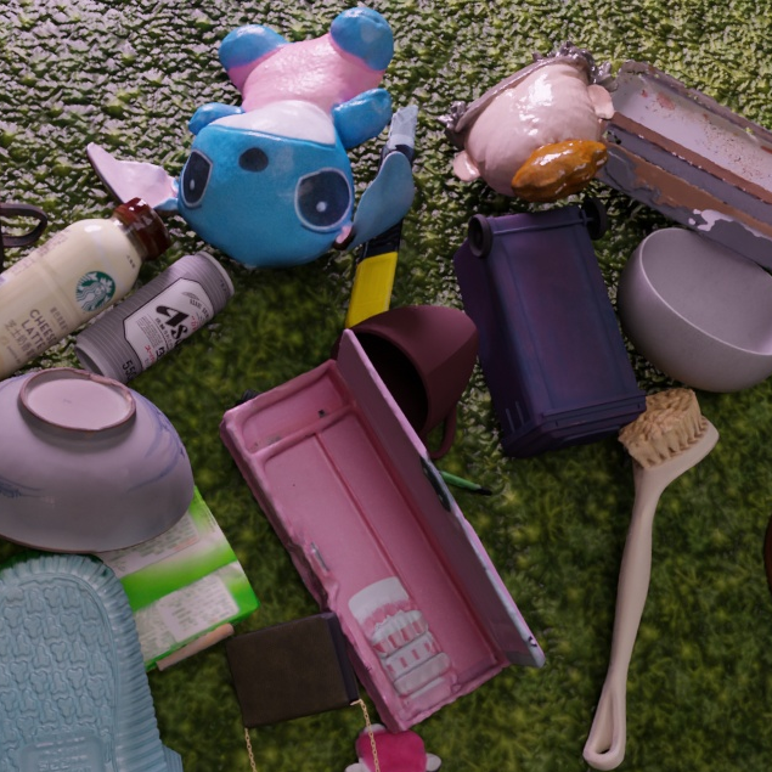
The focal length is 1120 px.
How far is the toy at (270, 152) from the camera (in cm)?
76.6
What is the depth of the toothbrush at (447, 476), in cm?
76.4
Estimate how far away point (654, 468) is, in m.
0.736
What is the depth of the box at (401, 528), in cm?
68.2
